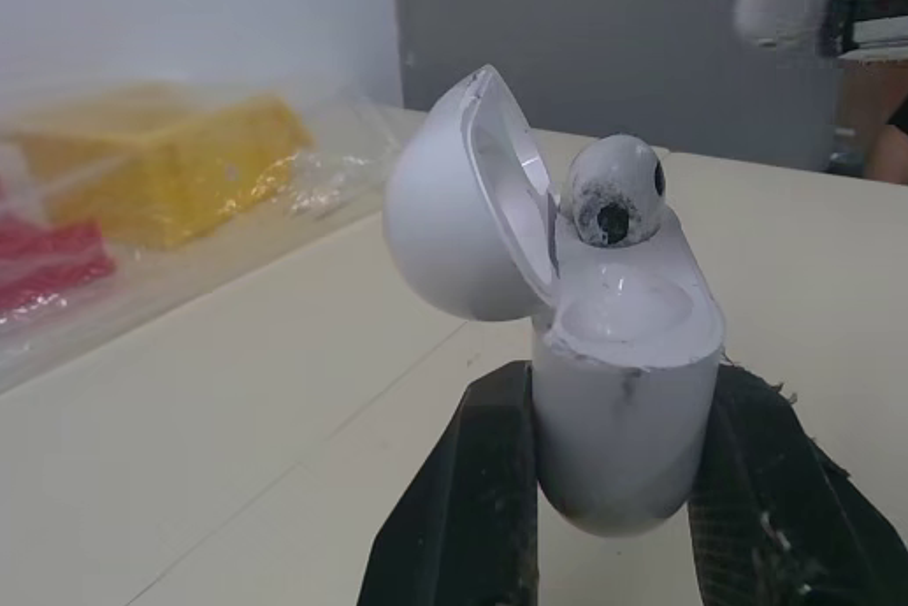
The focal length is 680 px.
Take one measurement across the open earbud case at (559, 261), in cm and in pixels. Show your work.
Physical size ~ 5.1 cm
Edges: (448, 91), (696, 469)
Size in the image = sqrt((696 - 448)**2 + (469 - 91)**2) = 452 px
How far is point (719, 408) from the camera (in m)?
0.075
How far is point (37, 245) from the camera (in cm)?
36.2
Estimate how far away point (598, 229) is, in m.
0.078
